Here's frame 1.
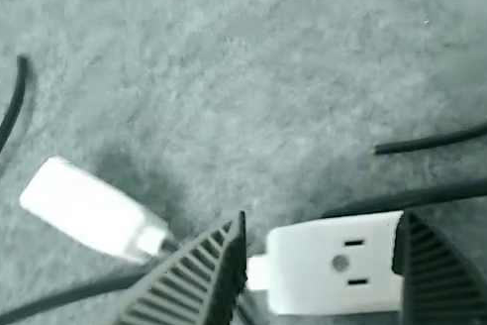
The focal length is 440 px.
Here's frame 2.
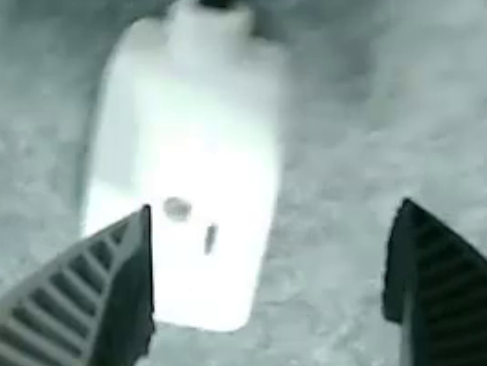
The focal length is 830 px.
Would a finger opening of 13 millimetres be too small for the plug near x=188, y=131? Yes
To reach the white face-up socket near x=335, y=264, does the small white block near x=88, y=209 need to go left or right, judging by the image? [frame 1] Right
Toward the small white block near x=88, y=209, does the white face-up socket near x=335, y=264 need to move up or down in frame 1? Up
